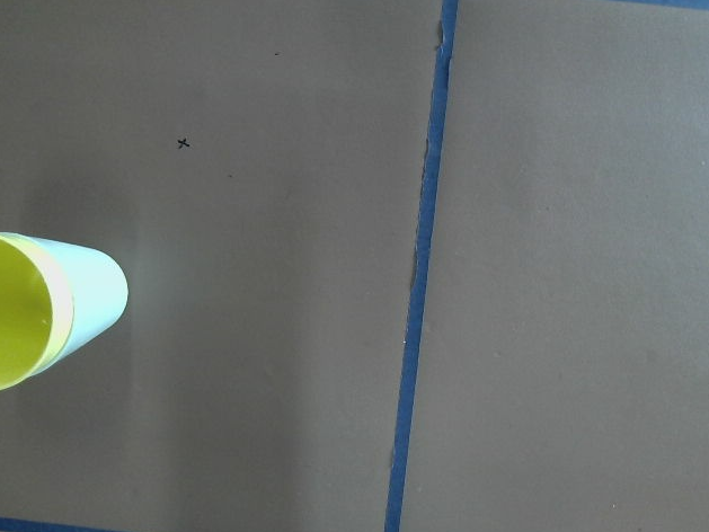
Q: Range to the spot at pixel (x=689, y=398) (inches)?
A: 13.7 in
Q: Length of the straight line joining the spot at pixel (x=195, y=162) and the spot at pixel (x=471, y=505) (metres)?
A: 0.297 m
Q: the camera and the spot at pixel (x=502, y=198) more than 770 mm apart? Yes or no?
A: No
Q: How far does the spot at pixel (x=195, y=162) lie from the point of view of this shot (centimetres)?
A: 34.6 cm
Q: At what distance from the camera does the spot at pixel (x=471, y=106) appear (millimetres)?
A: 341 mm
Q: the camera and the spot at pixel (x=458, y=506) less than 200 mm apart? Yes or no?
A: No
